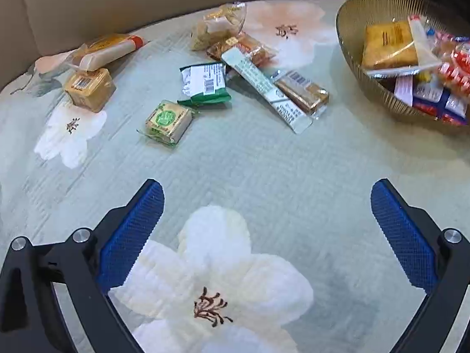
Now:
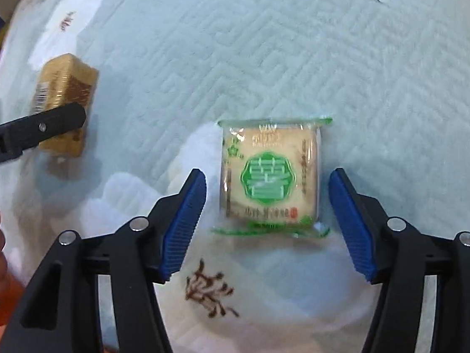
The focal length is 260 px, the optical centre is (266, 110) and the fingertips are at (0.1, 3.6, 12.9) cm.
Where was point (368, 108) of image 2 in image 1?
[290, 192]
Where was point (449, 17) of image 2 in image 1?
[337, 136]
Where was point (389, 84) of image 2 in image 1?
[301, 179]
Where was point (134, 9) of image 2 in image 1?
[137, 131]
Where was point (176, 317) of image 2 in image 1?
[189, 332]
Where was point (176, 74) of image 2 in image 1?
[178, 180]
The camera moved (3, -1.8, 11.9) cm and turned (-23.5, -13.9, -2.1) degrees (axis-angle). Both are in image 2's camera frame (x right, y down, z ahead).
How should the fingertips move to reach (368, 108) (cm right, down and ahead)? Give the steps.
Same point in image 1: (290, 192)
Lens distortion: too large to triangulate
Depth by eye ≈ 12.8 cm
Right of the camera ≈ 5.3 cm
Down from the camera ≈ -0.1 cm
Offset = (right, down, depth) − fingertips = (5.3, -0.1, 12.8) − (0.1, 3.6, 12.9) = (5.2, -3.7, -0.1) cm
Between the fingers? no
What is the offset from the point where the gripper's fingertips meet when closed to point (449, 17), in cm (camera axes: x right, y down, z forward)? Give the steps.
Same point in image 1: (337, 136)
Lens distortion: too large to triangulate
Depth by eye ≈ 12.8 cm
Right of the camera ≈ 11.7 cm
Down from the camera ≈ -5.9 cm
Offset = (right, down, depth) − fingertips = (11.7, -5.9, 12.8) − (0.1, 3.6, 12.9) = (11.6, -9.5, -0.1) cm
Between the fingers? no
